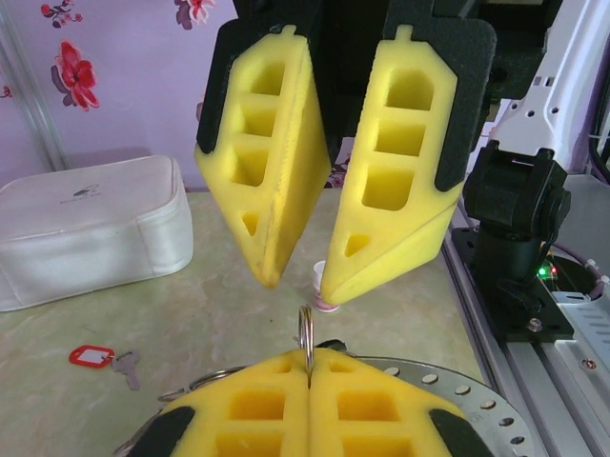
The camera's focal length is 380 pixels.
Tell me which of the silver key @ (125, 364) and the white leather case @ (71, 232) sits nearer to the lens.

Closer: the silver key

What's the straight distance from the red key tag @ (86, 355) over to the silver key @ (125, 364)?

~1.8 inches

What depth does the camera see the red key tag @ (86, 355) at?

Approximately 14.7 inches.

